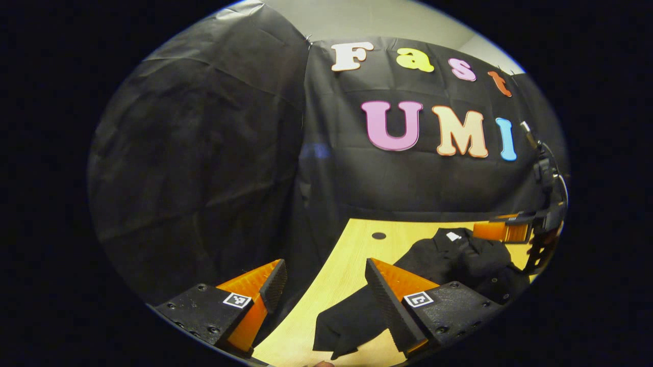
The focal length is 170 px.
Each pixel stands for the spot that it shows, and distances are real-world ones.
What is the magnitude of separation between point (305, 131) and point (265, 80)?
43.1cm

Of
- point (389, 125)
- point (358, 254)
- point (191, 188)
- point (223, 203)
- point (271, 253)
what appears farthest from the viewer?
point (389, 125)

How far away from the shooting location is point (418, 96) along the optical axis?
1.970 feet

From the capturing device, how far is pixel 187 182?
0.791 feet

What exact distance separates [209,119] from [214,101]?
0.057 metres

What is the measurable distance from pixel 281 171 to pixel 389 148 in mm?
513

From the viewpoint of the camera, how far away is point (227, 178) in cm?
35.7

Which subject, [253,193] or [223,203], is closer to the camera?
[223,203]

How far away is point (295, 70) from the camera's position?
2.071 ft

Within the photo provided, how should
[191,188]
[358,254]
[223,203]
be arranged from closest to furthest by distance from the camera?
[191,188]
[223,203]
[358,254]

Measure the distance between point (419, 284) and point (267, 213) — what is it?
532 millimetres

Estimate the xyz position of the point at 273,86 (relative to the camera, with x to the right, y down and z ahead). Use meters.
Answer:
(-0.206, -0.436, 0.492)

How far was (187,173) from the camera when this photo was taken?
0.241 metres

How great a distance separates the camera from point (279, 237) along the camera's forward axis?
61.4 centimetres

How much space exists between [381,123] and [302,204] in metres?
0.614

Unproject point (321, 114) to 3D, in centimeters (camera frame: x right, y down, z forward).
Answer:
(-2.6, -45.0, 82.5)

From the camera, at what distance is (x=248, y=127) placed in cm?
41.5

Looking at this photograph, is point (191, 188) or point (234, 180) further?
point (234, 180)

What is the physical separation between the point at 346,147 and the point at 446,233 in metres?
0.646

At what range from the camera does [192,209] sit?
0.252m

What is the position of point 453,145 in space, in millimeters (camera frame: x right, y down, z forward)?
(621, -222, 589)

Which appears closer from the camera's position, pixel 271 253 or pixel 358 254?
pixel 358 254

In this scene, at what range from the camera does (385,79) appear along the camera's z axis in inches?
25.30
